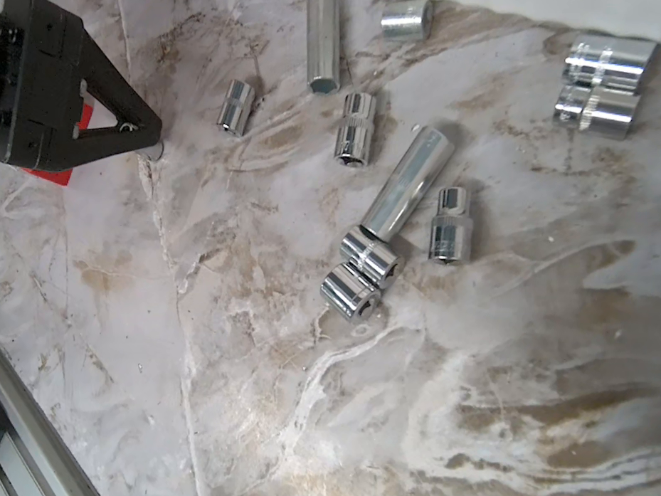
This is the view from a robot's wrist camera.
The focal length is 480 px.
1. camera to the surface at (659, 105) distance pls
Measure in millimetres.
Looks like 200 millimetres.
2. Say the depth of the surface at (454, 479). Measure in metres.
Looks like 0.198 metres.
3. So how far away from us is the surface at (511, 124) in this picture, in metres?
0.221 metres.
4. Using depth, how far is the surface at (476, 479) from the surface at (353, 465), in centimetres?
approx 5.3 centimetres
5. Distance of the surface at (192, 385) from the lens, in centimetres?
Its depth is about 26.3 centimetres.
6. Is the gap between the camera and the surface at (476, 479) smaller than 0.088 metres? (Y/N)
N
